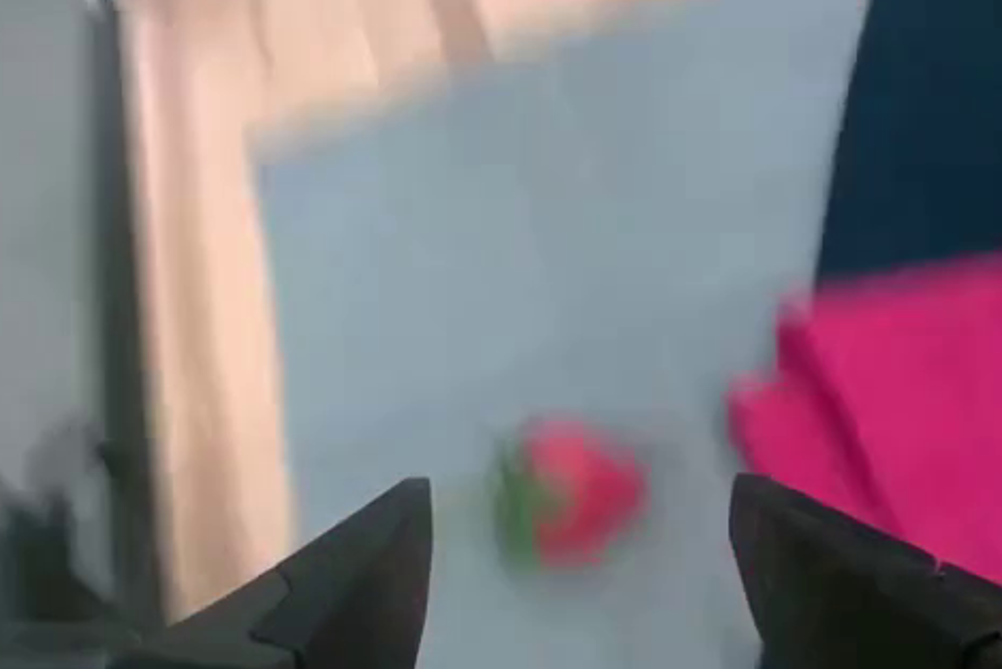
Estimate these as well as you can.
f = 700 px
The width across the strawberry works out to 1.6 in.
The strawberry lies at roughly 7.1 in from the camera.
